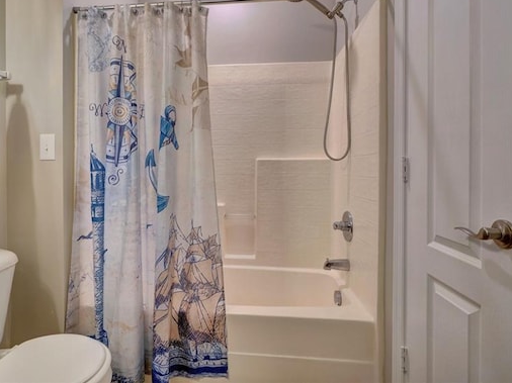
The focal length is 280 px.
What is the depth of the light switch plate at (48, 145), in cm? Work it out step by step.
Opposite edges: (47, 133), (47, 160)
Physical span ≈ 13.1 cm
Span in pixels = 160 - 133 = 27 px
Distance = focal length · physical span / span in pixels = 280 · 13.1 / 27 = 135.9 cm
